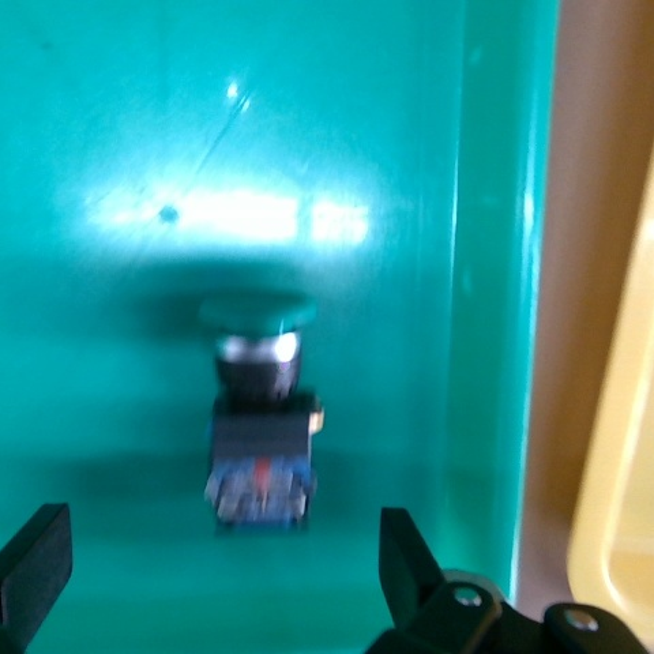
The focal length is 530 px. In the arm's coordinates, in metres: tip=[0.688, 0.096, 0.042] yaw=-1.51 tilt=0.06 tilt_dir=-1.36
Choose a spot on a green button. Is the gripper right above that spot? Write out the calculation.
Green button: pixel (259, 409)
Going straight down, the gripper lands at: (230, 501)
Error right in the picture ≈ 0.010 m
Error up in the picture ≈ 0.031 m
Picture right, in the arm's axes = (cos(yaw), sin(yaw)) = (cos(-1.51), sin(-1.51)) = (0.061, -0.998)
Picture up, in the arm's axes = (-sin(yaw), cos(yaw)) = (0.998, 0.061)
Move = error right · picture right + error up · picture up = 0.010 · (0.061, -0.998) + 0.031 · (0.998, 0.061) = (0.032, -0.008) m
Goal = tip + move = (0.688, 0.096) + (0.032, -0.008) = (0.720, 0.088) m
Distance to move = √(0.032² + (-0.008)²) = 0.033 m
Lined up (within 0.02 m)? 0.033 ≥ 0.02, so no
